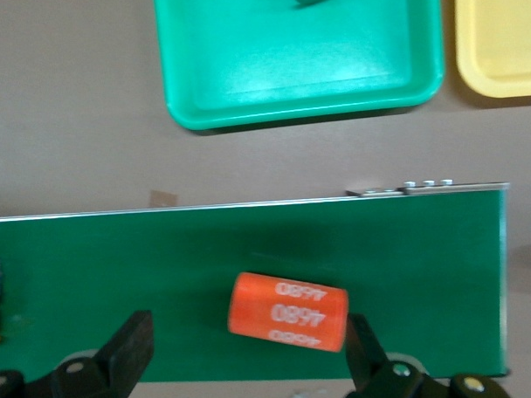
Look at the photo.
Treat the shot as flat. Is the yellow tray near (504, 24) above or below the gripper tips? In the shot, the yellow tray near (504, 24) is above the gripper tips.
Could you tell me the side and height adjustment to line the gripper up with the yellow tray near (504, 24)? Shift 8.8 inches to the right and 8.0 inches up.
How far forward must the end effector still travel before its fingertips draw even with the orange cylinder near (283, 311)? Approx. 2.7 inches.
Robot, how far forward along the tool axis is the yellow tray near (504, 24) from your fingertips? 6.5 inches in the pointing direction.
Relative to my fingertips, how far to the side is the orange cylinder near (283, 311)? About 0.7 inches to the right, I think.
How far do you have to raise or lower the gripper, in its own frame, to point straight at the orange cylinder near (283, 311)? The up/down move of the end effector in its own frame that lines it up with the orange cylinder near (283, 311) is 1.0 inches down.
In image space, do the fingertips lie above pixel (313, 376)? Yes.
